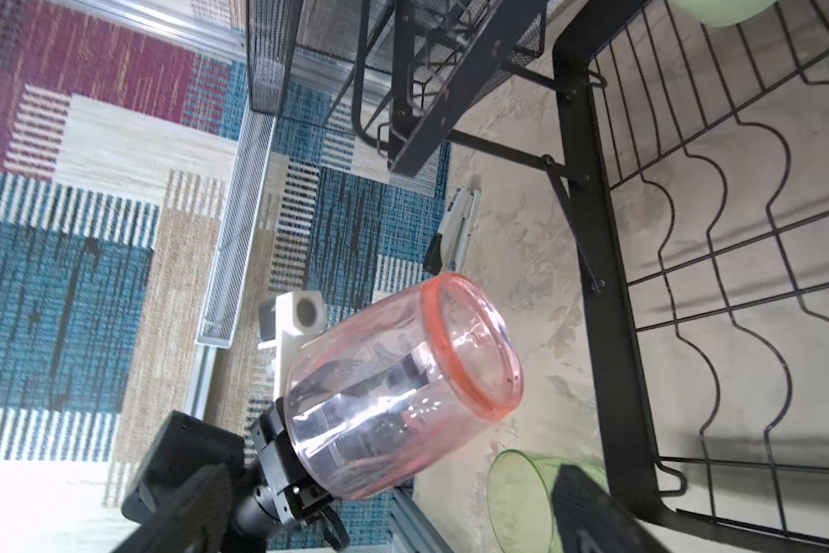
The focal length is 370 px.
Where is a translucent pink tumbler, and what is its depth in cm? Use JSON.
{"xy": [407, 378], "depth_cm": 15.3}
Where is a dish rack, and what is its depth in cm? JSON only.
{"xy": [739, 191], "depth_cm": 26.9}
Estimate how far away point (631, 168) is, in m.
0.354
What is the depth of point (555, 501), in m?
0.094
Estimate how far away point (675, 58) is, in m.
0.328
